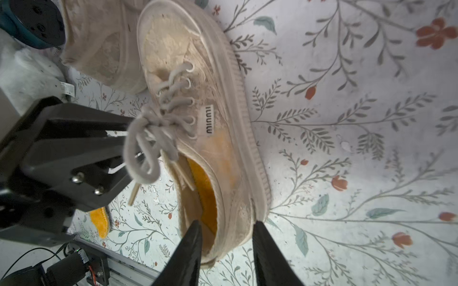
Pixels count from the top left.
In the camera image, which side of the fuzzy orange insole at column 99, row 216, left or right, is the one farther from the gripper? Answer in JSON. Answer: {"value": "left"}
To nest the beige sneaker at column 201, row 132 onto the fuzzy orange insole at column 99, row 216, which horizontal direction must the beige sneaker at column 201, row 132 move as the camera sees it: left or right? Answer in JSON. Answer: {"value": "left"}
